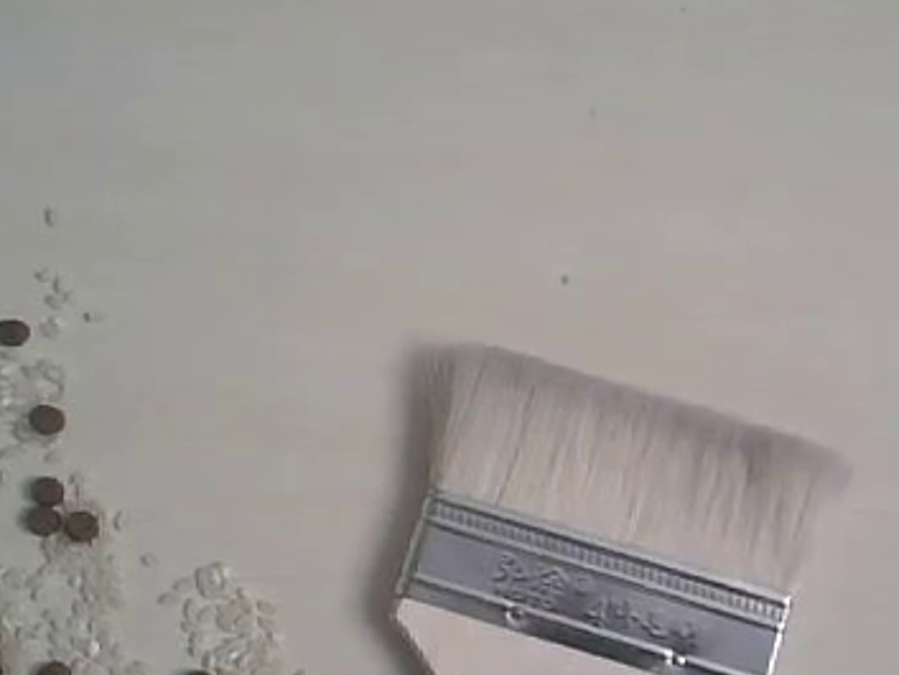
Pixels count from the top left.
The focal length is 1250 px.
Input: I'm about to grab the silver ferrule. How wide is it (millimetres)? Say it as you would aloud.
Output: twenty-seven millimetres
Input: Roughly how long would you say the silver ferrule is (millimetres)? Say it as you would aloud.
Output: ninety-four millimetres
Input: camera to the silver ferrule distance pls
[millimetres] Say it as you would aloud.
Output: three hundred ten millimetres
